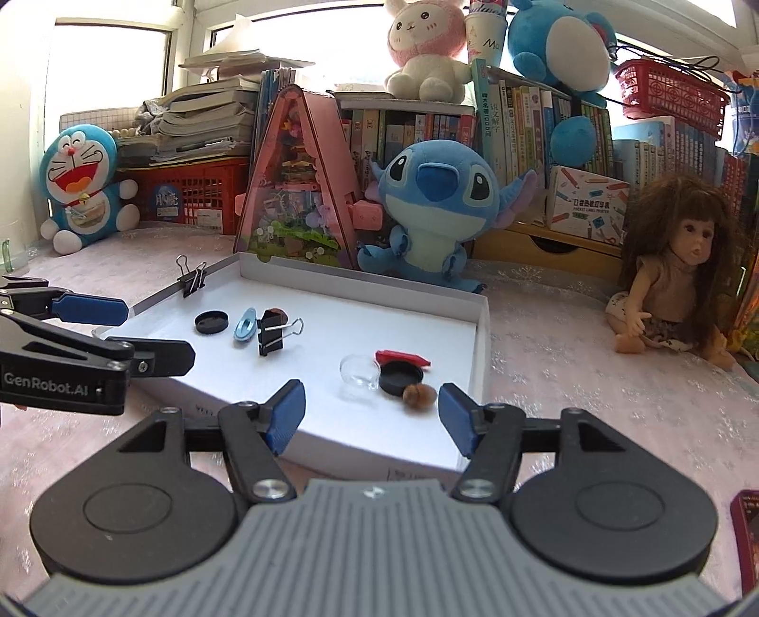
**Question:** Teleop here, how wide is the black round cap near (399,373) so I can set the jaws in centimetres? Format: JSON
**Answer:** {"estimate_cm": 3}

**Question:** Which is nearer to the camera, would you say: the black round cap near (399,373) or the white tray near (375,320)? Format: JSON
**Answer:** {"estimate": "black round cap"}

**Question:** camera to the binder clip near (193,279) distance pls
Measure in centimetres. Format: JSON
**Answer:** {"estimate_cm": 34}

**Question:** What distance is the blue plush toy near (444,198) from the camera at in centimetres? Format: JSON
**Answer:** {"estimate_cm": 37}

